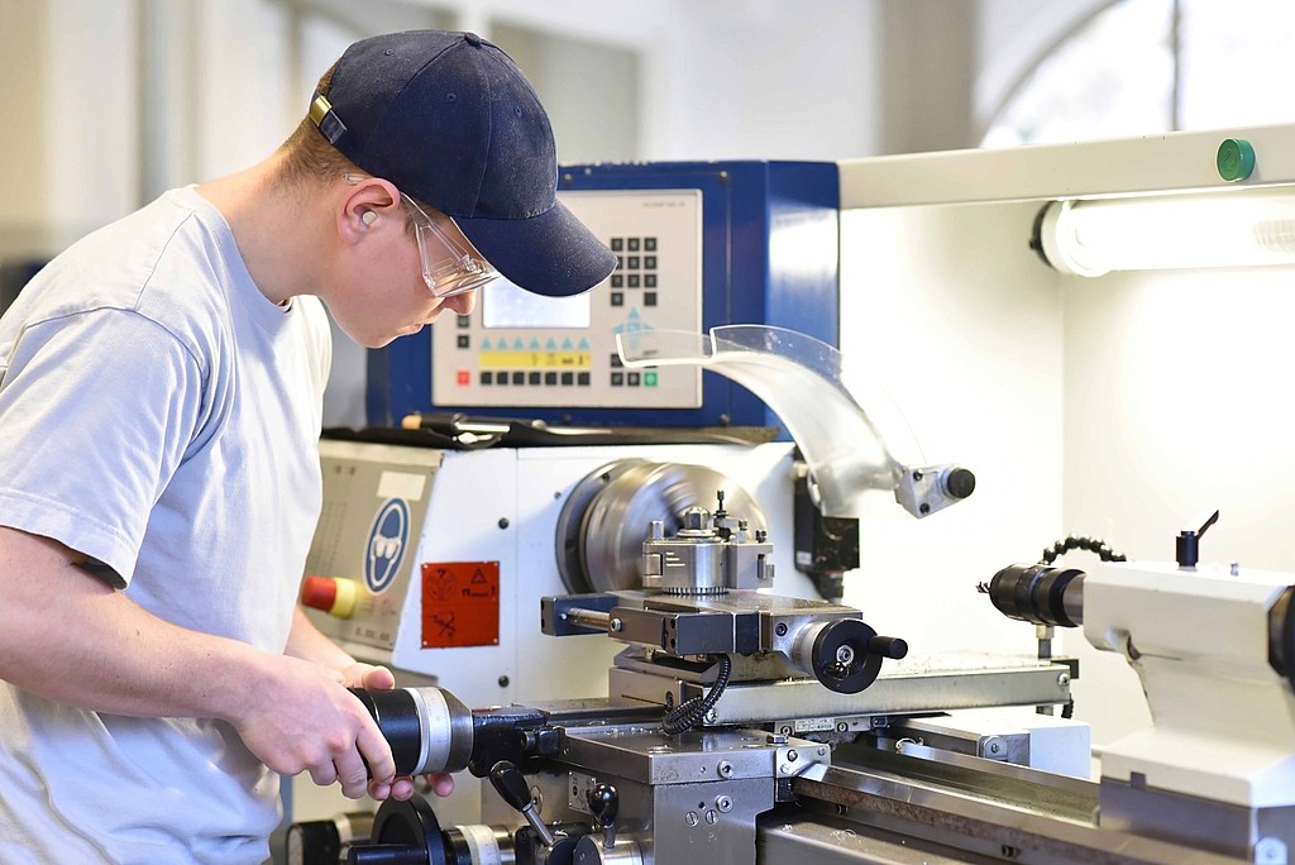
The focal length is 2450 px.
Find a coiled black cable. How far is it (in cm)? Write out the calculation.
Pixel: (1083, 545)
Edges: (1045, 549), (1123, 553)
Size in the image = √((1123 − 1045)² + (553 − 549)²) = 78 px
Actual size ≈ 7.7 cm
Depth = focal length × actual size / size in the image = 2450 × 7.7 / 78 = 241.9 cm
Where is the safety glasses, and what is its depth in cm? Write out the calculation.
Pixel: (443, 254)
Edges: (349, 173), (477, 287)
Size in the image = √((477 − 349)² + (287 − 173)²) = 171 px
Actual size ≈ 14.7 cm
Depth = focal length × actual size / size in the image = 2450 × 14.7 / 171 = 210.6 cm
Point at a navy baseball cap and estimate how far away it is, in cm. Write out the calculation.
Pixel: (463, 149)
Edges: (352, 46), (600, 281)
Size in the image = √((600 − 352)² + (281 − 46)²) = 342 px
Actual size ≈ 28.8 cm
Depth = focal length × actual size / size in the image = 2450 × 28.8 / 342 = 206.3 cm
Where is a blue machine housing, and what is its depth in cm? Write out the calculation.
Pixel: (726, 285)
Edges: (369, 421), (835, 219)
Size in the image = √((835 − 369)² + (421 − 219)²) = 508 px
Actual size ≈ 57.6 cm
Depth = focal length × actual size / size in the image = 2450 × 57.6 / 508 = 277.8 cm
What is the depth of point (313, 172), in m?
2.071
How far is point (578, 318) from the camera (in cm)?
280.2
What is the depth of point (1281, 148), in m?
2.391
